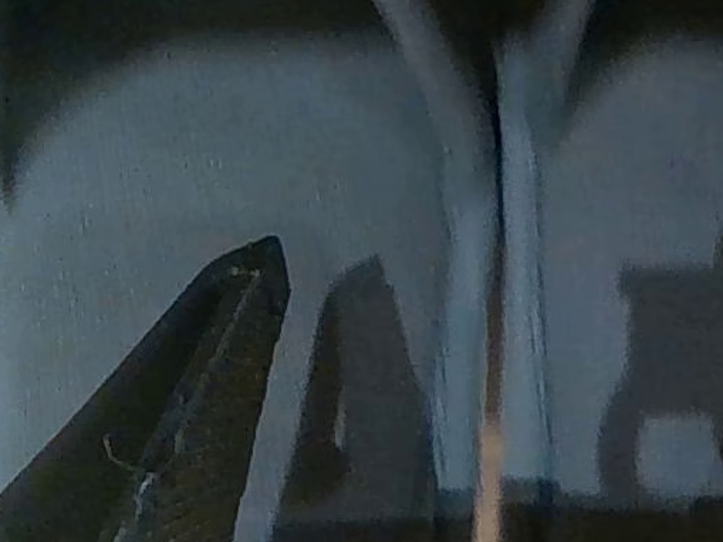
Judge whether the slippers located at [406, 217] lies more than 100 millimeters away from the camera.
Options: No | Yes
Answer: Yes
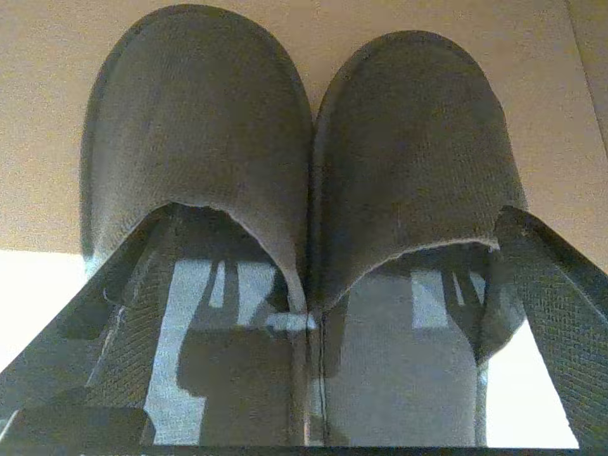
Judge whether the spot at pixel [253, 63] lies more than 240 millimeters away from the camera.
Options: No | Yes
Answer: No
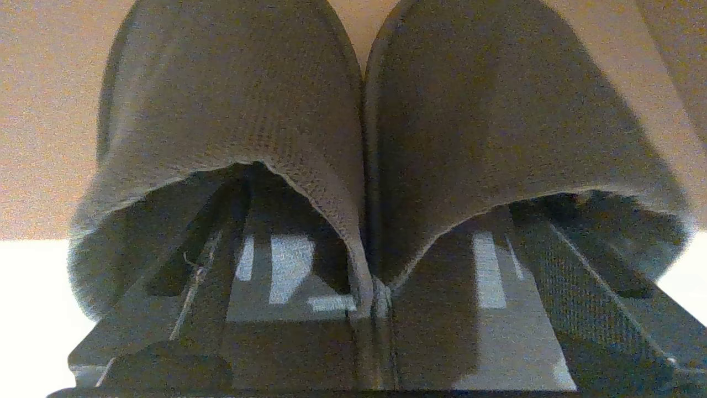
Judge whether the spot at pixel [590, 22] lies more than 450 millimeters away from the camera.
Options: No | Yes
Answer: No
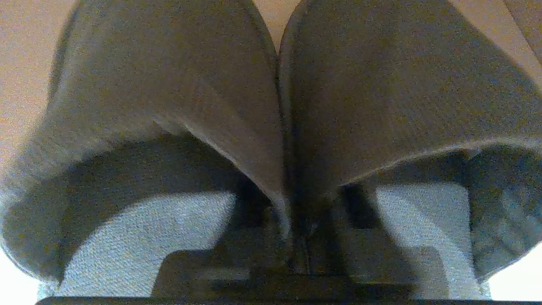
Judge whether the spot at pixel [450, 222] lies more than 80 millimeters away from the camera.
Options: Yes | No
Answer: Yes
